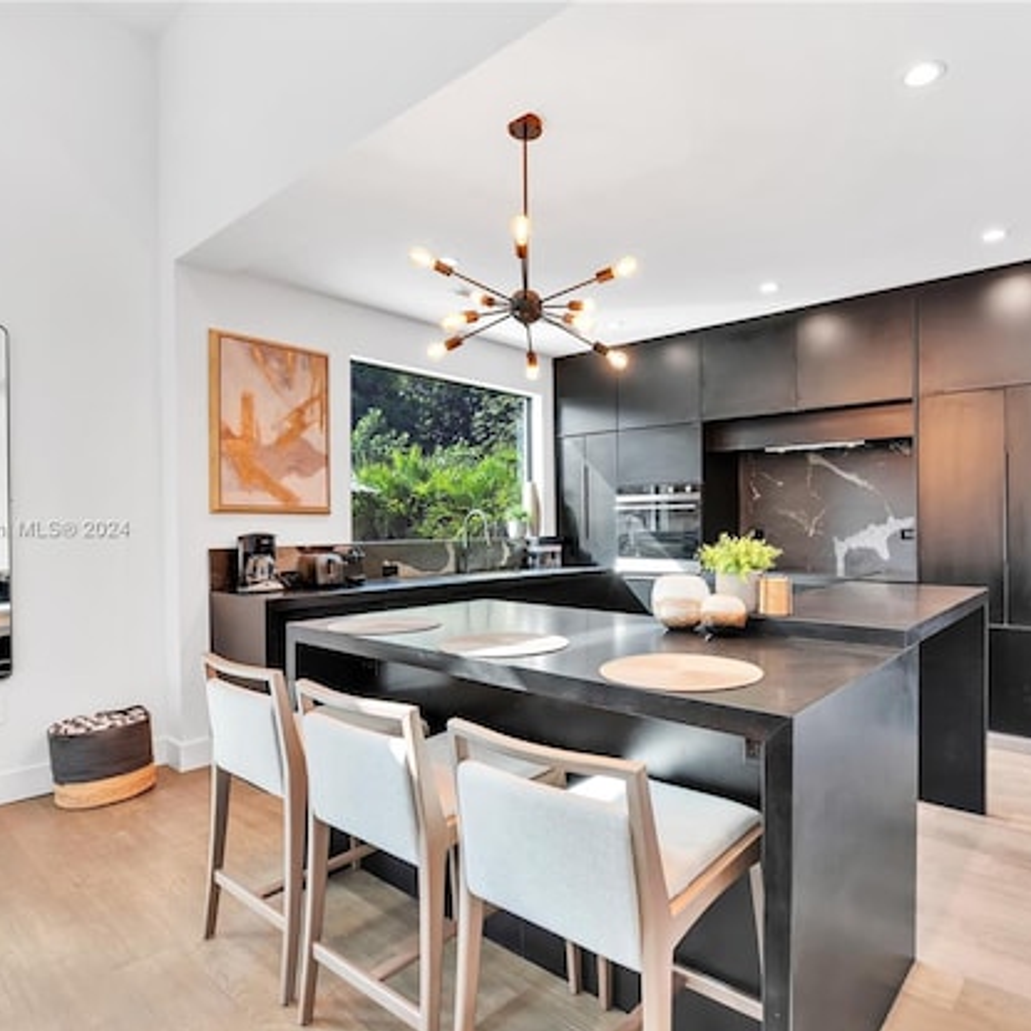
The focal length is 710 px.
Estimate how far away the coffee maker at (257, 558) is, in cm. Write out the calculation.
Edges: (260, 532), (260, 591)
Real size ~ 30.8 cm
Apparent size = 591 - 532 = 59 px
Depth = focal length * real size / apparent size = 710 * 30.8 / 59 = 370.6 cm
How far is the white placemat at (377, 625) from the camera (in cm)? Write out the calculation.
Edges: (328, 625), (439, 625)
Real size ~ 35.4 cm
Apparent size = 439 - 328 = 111 px
Depth = focal length * real size / apparent size = 710 * 35.4 / 111 = 226.4 cm
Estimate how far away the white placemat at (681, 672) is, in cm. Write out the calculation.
Edges: (598, 670), (763, 675)
Real size ~ 36.3 cm
Apparent size = sqrt((763 - 598)**2 + (675 - 670)**2) = 165 px
Depth = focal length * real size / apparent size = 710 * 36.3 / 165 = 156.2 cm
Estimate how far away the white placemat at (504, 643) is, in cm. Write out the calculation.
Edges: (442, 645), (567, 645)
Real size ~ 33.7 cm
Apparent size = 567 - 442 = 125 px
Depth = focal length * real size / apparent size = 710 * 33.7 / 125 = 191.4 cm
